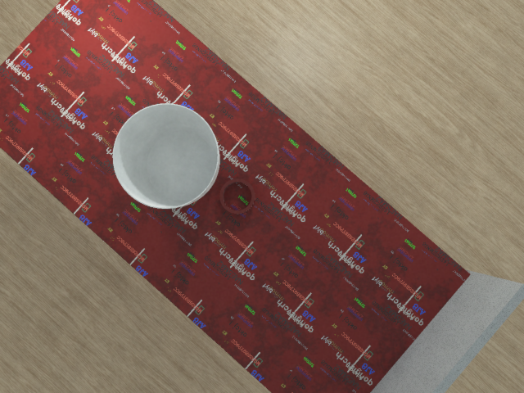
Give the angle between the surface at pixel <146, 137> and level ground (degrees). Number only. 80
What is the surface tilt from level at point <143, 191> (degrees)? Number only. 81
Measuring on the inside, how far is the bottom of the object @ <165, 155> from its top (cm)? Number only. 18.0
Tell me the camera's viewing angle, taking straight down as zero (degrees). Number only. 3
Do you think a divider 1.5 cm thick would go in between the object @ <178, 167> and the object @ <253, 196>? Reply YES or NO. YES
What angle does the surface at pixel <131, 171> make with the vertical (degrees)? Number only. 8
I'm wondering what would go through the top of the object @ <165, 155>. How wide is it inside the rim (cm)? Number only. 23.7
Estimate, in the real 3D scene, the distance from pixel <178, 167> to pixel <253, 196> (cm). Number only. 21.8
